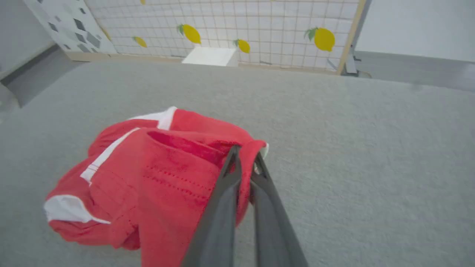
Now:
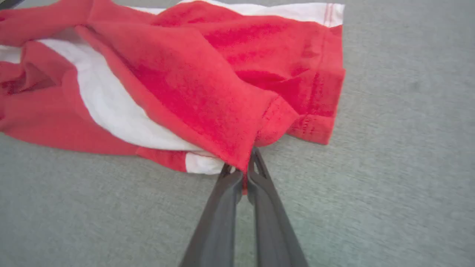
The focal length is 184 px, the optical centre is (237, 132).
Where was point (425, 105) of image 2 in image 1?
[367, 232]
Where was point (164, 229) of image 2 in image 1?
out of view
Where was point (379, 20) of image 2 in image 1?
[327, 136]
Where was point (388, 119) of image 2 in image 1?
[336, 252]
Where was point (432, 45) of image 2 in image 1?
[374, 160]
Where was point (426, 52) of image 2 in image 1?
[368, 170]
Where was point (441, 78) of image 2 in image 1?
[382, 199]
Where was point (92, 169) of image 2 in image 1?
out of view
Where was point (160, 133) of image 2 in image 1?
out of view
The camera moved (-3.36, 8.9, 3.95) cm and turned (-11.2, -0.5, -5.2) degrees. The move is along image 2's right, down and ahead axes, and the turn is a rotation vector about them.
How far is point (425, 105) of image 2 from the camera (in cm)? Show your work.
Match in image 1: (367, 232)
Lens distortion: too large to triangulate
Depth by eye ≈ 13.8 cm
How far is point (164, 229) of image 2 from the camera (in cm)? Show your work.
Match in image 1: out of view, so can't triangulate
Depth by eye ≈ 12.3 cm
